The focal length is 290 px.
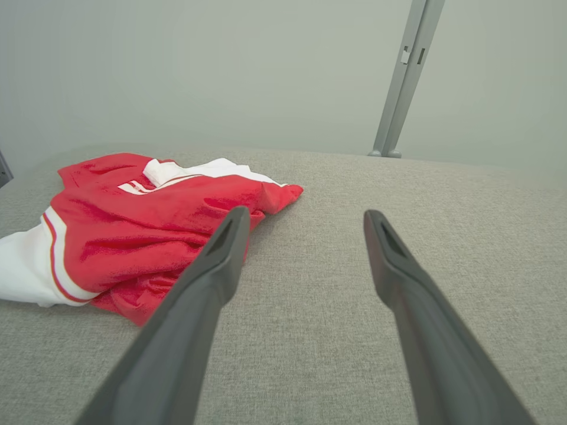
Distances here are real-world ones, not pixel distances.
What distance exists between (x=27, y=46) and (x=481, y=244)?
755mm

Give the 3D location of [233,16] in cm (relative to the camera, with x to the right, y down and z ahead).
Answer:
(-9.1, -35.3, 50.7)

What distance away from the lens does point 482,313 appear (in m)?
0.22

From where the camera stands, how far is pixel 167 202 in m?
0.21

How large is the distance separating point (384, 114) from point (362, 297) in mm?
574

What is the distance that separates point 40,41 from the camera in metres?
0.49

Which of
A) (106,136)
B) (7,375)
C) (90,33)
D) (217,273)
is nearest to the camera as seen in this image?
(217,273)

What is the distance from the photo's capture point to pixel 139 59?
0.53m

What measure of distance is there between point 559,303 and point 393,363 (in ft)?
0.56

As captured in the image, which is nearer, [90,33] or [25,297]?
[25,297]

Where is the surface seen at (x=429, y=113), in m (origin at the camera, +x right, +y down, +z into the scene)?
(0.360, -0.246, 0.687)

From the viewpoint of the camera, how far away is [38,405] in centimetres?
15.9

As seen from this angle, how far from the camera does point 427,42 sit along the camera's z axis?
581 millimetres

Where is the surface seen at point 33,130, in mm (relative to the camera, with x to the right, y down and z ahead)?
(-516, -171, 595)

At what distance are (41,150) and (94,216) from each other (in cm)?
56.6

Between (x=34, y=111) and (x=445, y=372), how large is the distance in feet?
2.54

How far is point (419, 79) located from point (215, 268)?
0.72 m

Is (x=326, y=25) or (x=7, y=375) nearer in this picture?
(x=7, y=375)

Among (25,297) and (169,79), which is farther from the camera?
(169,79)

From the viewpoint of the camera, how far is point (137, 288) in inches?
7.75

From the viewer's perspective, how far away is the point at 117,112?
0.59 metres

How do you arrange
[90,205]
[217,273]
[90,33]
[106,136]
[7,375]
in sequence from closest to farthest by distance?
[217,273] → [7,375] → [90,205] → [90,33] → [106,136]

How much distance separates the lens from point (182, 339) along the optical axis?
0.07 m
